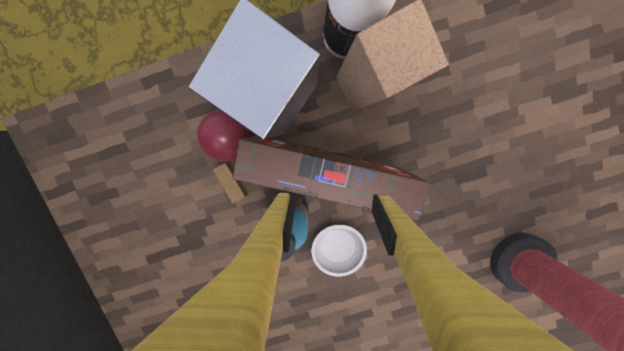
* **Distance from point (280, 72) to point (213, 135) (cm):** 14.8
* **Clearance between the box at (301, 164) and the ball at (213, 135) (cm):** 0.8
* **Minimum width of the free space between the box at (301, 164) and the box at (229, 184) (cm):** 3.4
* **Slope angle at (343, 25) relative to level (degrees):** 90
